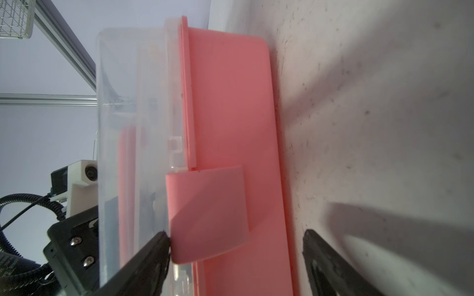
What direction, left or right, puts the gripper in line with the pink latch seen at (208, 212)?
Going by the photo, left.
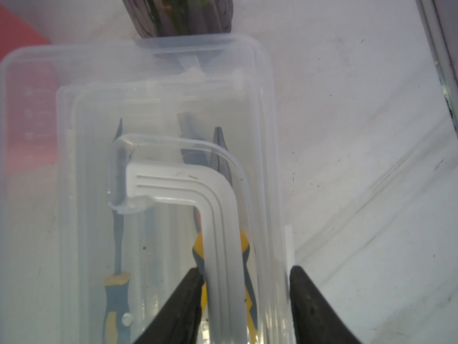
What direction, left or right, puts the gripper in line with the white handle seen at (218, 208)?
Going by the photo, left.
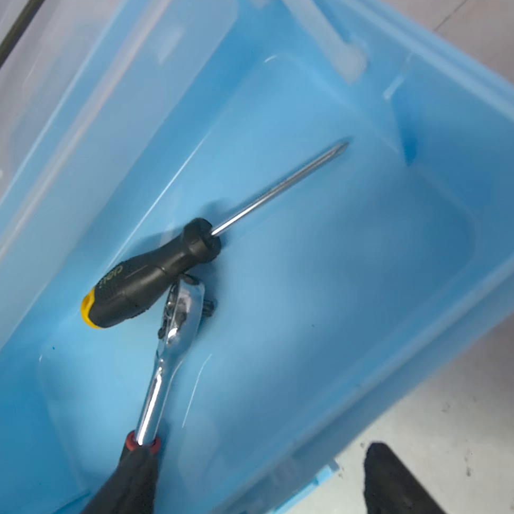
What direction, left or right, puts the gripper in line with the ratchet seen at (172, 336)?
Going by the photo, left.
